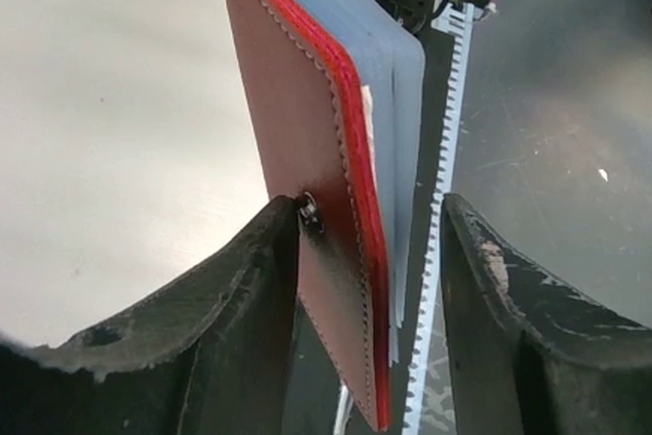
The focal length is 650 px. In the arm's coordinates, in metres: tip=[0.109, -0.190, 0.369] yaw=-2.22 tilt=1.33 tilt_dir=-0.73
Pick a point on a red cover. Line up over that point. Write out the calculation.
Red cover: pixel (302, 83)
Going straight down, the gripper lands at: (199, 356)
Gap right in the picture ~ -0.023 m, after correcting for the viewing angle (in raw pixels, the point is right of the landing spot)
Gap up in the picture ~ 0.014 m
Picture right, in the arm's axes = (cos(yaw), sin(yaw)) = (cos(-2.22), sin(-2.22)) = (-0.605, -0.797)
Picture up, in the arm's axes = (-sin(yaw), cos(yaw)) = (0.797, -0.605)
Move = gap right * picture right + gap up * picture up = -0.023 * (-0.605, -0.797) + 0.014 * (0.797, -0.605) = (0.025, 0.010) m
Goal = tip + move = (0.109, -0.190) + (0.025, 0.010) = (0.134, -0.180) m
Distance to move = sqrt(0.025**2 + 0.010**2) = 0.027 m
Already lined up (within 0.02 m)? 0.027 >= 0.02, so no
